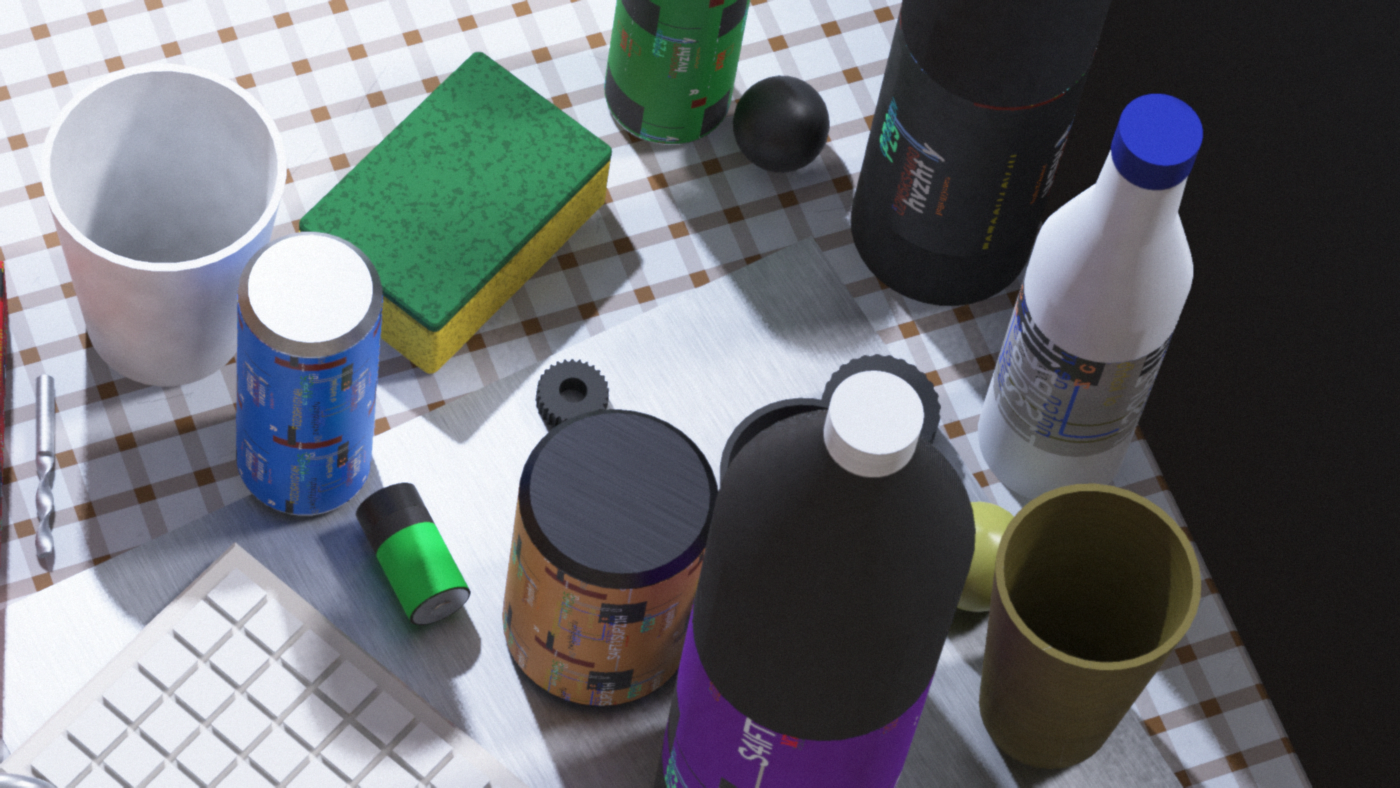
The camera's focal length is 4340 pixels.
Q: Depth check: is the point at (881,669) in front of the cup seen at (162,203) from the camera's point of view? (yes/no)
A: Yes.
Q: Depth check: is the ball seen at (781,124) in front of the point at (762,764) from the camera's point of view? (yes/no)
A: No.
Q: Depth check: is the point at (1239,275) in front of the point at (1076,330) from the camera's point of view? (yes/no)
A: No.
